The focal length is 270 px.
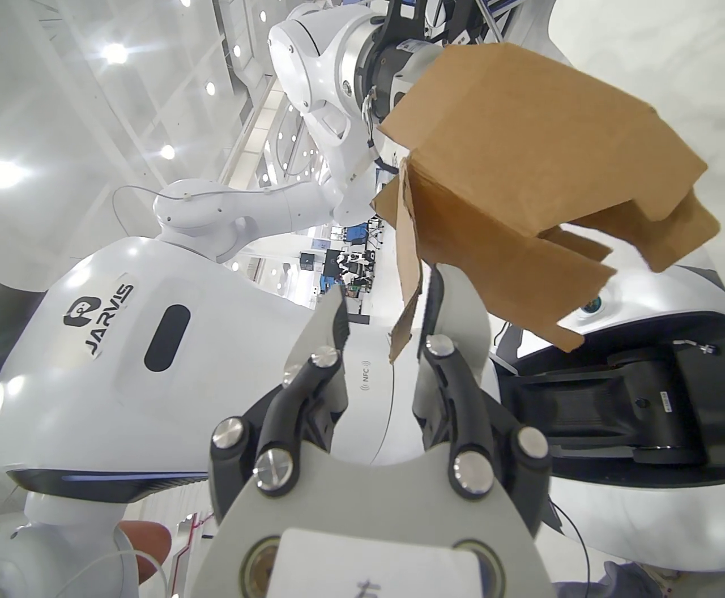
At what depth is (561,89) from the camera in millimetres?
118

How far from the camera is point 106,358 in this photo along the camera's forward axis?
0.729ft

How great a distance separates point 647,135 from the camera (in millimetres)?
105

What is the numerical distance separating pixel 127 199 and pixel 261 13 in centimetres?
446.7

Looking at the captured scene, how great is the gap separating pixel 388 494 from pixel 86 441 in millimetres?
305

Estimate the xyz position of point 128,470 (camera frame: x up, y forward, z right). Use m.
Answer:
(-0.163, 0.226, -0.223)

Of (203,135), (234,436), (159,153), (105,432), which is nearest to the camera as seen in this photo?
(234,436)

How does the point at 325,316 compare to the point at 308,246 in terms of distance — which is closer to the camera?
the point at 325,316

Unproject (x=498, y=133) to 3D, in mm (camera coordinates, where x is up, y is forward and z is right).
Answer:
(66, 112, 52)

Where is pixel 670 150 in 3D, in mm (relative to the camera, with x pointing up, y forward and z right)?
(57, 103, 119)

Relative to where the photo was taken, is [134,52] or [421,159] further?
[134,52]

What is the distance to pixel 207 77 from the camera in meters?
4.387

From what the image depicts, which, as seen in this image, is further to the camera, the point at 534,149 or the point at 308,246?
the point at 308,246

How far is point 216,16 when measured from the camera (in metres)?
4.169

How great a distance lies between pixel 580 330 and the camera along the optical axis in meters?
0.598

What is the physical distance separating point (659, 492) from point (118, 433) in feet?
2.431

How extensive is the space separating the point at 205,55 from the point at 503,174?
635.2 centimetres

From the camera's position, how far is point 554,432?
624 mm

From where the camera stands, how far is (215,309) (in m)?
0.304

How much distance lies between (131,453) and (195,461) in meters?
0.057

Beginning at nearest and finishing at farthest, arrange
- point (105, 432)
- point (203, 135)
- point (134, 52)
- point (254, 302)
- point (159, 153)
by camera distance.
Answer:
point (105, 432)
point (254, 302)
point (134, 52)
point (159, 153)
point (203, 135)

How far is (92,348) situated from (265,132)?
6.671 m

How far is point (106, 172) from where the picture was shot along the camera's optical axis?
3329 millimetres
